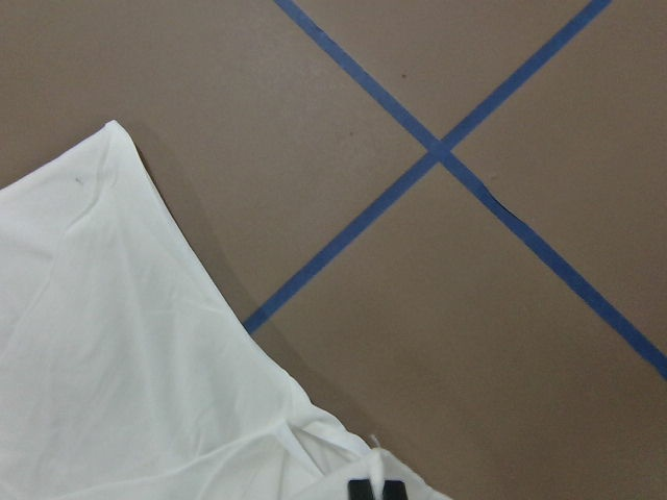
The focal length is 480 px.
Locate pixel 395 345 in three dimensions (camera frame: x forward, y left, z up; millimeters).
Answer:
(303, -38, -61)

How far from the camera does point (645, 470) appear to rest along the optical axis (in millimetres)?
269

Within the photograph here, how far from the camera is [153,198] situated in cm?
34.6

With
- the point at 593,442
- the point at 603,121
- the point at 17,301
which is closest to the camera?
the point at 593,442

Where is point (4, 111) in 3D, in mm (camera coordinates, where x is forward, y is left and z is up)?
(390, 268, 111)

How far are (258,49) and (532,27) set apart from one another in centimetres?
19.5

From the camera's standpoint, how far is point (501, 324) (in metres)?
0.295

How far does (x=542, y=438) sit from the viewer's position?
28.0cm

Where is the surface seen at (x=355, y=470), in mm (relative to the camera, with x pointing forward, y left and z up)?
(168, -7, -77)

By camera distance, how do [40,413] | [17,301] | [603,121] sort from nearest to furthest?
[603,121] < [40,413] < [17,301]

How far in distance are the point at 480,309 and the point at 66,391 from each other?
283 millimetres

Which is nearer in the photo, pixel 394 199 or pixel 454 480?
pixel 454 480

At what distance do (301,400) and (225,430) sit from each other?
5.3 centimetres

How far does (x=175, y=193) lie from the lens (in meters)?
0.350

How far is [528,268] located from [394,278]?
0.083 m

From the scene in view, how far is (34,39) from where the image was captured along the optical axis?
0.400 metres

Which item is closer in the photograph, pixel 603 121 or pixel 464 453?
pixel 464 453

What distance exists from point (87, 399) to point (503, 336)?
0.276 m

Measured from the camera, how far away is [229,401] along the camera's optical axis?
0.306 metres

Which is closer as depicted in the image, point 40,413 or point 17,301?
point 40,413

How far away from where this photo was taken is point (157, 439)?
1.004 ft

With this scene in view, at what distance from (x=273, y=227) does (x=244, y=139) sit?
7.1 cm

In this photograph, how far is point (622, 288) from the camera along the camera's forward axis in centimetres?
28.8
